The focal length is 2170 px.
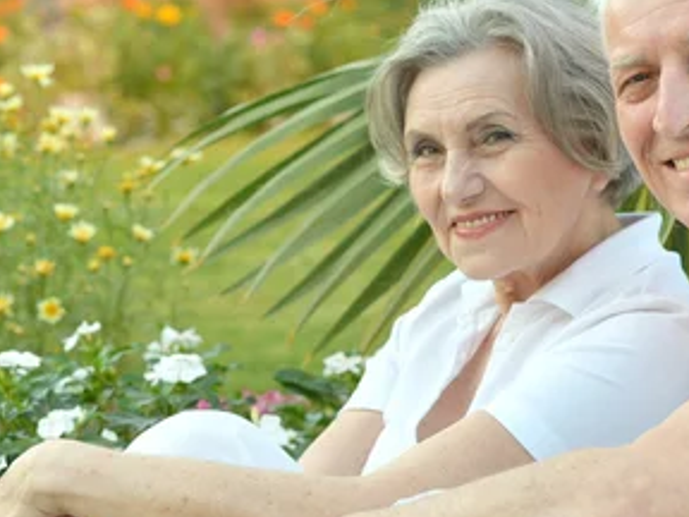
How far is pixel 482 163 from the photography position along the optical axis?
2.68 metres

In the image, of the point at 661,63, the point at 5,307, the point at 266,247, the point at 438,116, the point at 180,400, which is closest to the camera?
the point at 661,63

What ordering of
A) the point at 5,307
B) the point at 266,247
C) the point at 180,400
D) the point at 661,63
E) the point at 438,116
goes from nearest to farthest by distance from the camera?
the point at 661,63
the point at 438,116
the point at 180,400
the point at 5,307
the point at 266,247

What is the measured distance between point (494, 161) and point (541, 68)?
13 centimetres

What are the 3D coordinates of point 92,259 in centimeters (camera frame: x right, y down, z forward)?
(-60, 0, 518)

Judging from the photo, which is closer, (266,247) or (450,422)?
(450,422)

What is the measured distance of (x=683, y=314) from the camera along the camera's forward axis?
2.56 m

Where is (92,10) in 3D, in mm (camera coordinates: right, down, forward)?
(-1254, -1231, 10788)

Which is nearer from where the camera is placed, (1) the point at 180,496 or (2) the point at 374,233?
(1) the point at 180,496

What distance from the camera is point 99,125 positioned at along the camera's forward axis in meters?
9.24

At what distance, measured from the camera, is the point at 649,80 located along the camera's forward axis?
2281 mm

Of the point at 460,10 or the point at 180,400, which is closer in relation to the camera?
the point at 460,10

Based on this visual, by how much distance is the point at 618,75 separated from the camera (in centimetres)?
230

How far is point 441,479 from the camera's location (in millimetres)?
2431

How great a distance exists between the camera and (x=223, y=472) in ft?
8.00

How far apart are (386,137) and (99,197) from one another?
9.12ft

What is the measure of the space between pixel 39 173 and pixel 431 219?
8.70 feet

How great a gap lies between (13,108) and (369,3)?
164 cm

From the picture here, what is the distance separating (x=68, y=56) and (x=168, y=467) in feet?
26.3

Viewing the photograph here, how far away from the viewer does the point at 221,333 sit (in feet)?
21.8

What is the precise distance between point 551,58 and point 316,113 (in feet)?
2.92

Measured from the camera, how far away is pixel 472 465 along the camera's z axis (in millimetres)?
2435

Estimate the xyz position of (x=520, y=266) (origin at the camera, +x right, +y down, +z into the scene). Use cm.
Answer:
(22, 1, 268)
